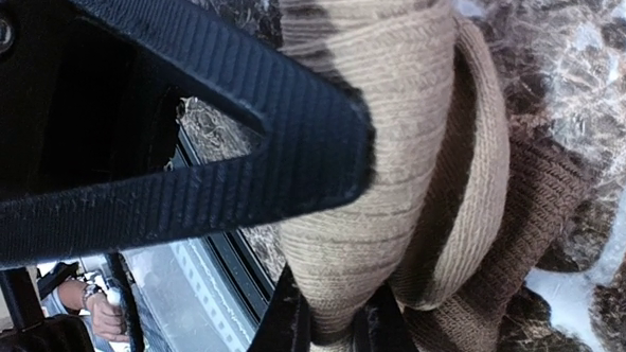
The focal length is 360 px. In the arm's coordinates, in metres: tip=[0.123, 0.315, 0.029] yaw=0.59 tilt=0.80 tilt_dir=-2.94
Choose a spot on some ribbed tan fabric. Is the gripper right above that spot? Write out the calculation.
Ribbed tan fabric: at (458, 334)
Spot straight below the gripper: (389, 236)
Gap right in the picture ≈ 0.027 m
Gap up in the picture ≈ -0.016 m
Picture right, in the arm's axes = (cos(yaw), sin(yaw)) = (cos(0.59), sin(0.59)) = (0.831, 0.556)
Picture up, in the arm's axes = (-sin(yaw), cos(yaw)) = (-0.556, 0.831)
Move = gap right · picture right + gap up · picture up = 0.027 · (0.831, 0.556) + (-0.016) · (-0.556, 0.831) = (0.031, 0.002) m
Target = tip + move = (0.123, 0.315) + (0.031, 0.002) = (0.154, 0.317) m
Distance to move = √(0.031² + 0.002²) = 0.031 m
Lined up (within 0.02 m)? 0.031 ≥ 0.02, so no
